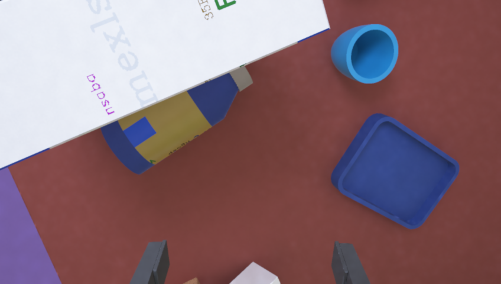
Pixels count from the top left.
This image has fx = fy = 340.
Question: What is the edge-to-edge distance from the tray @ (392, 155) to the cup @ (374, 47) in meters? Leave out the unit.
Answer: 0.053

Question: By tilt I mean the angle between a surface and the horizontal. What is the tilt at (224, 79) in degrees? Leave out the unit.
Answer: 32

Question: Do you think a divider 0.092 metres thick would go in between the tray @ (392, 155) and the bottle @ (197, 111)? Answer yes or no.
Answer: yes

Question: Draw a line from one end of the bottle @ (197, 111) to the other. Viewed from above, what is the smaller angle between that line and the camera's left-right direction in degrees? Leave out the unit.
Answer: 31

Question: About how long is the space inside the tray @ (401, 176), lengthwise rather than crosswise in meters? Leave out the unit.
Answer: 0.123

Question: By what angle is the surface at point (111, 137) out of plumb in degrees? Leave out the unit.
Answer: 55

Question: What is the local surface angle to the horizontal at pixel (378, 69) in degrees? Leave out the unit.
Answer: 87

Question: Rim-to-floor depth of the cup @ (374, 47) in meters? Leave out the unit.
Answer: 0.045

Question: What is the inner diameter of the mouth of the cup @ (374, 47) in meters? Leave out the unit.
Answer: 0.040

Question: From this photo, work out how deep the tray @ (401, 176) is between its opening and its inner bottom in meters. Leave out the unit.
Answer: 0.012

